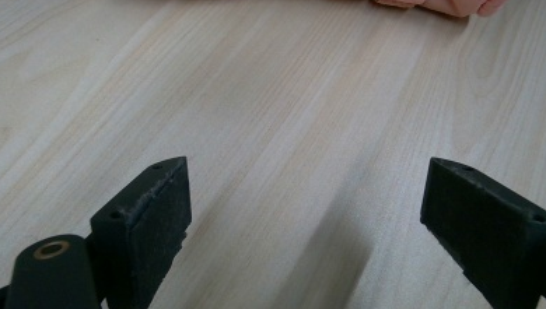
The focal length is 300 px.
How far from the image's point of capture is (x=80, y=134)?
0.404 ft

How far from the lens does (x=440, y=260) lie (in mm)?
119

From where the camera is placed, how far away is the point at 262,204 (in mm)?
120

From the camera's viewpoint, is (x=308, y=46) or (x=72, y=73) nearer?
(x=72, y=73)

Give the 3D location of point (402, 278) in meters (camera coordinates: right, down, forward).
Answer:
(0.050, 0.048, 0.115)

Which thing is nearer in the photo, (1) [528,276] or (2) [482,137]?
(1) [528,276]

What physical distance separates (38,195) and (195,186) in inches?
2.20

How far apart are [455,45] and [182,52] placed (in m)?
0.15

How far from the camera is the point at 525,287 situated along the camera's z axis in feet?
0.21

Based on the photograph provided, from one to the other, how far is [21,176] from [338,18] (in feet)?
0.53

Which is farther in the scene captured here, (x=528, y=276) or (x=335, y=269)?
(x=335, y=269)

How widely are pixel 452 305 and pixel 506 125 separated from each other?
0.10 m

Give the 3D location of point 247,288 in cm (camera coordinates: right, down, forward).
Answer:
(-0.9, 4.8, 10.8)

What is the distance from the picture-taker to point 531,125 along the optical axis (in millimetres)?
152

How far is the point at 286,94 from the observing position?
14.2 centimetres

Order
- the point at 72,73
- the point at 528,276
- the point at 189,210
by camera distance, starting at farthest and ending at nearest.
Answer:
the point at 72,73 > the point at 189,210 > the point at 528,276

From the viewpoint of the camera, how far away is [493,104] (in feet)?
0.51

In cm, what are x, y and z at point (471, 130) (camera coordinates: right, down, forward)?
(9.7, -1.2, 14.6)

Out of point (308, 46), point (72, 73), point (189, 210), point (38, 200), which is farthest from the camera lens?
point (308, 46)

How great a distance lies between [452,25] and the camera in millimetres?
174

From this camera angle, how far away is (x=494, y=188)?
7.1 centimetres

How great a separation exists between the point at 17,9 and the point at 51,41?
0.081ft

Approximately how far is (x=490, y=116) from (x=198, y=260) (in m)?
0.15
